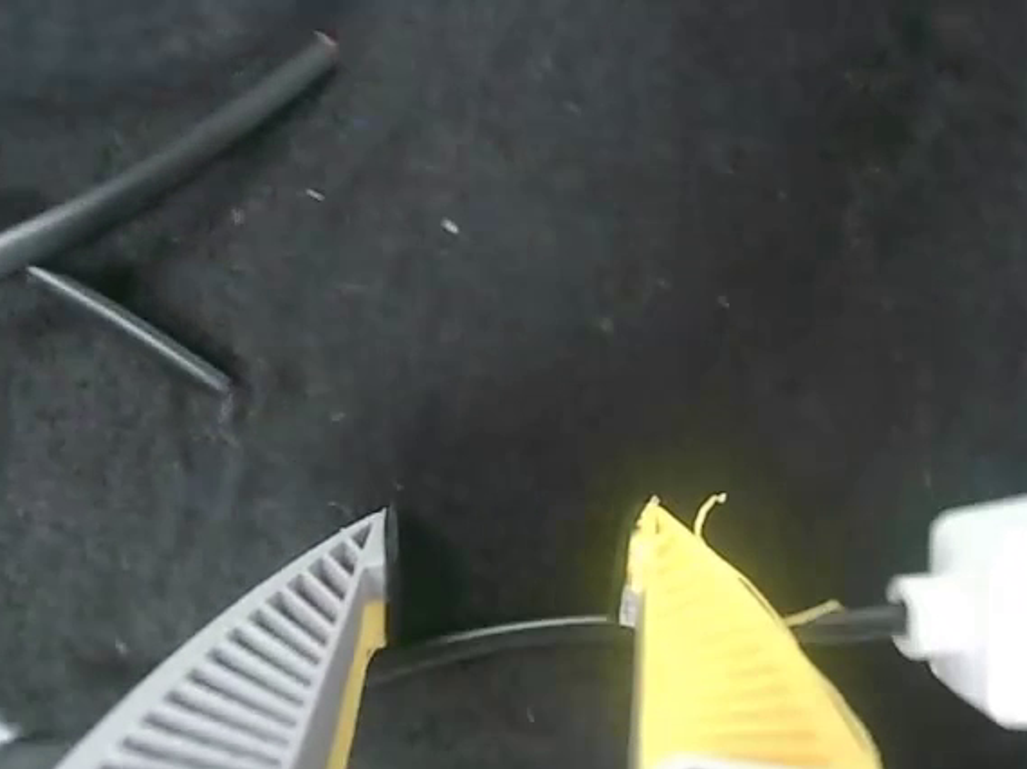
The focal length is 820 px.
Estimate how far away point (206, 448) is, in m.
0.121
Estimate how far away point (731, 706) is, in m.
0.085
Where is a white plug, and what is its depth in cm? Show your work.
Position in the image: (993, 605)
Endpoints: (981, 504), (981, 710)
Size in the image = 710 - 504 = 206 px
Physical size ≈ 2.8 cm
Distance = focal length * physical size / size in the image = 820 * 2.8 / 206 = 11.1 cm
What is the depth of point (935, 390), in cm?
12.6
